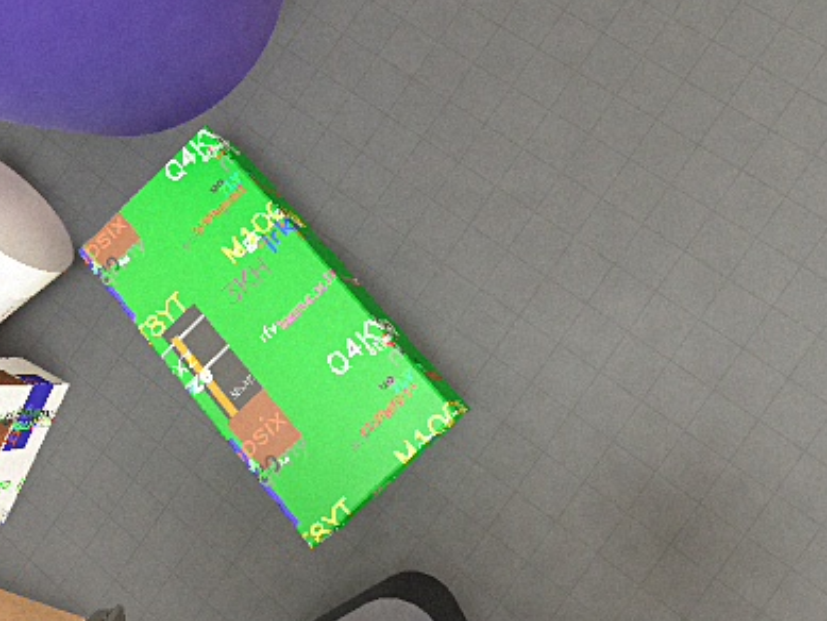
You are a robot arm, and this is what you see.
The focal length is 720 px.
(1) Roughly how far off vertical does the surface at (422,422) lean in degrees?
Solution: 90°
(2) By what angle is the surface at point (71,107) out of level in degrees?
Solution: 82°
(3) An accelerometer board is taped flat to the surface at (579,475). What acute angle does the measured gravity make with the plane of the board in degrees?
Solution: 90°
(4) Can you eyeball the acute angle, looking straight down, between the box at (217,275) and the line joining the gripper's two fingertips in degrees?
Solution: 47°
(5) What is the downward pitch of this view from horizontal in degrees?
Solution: 77°
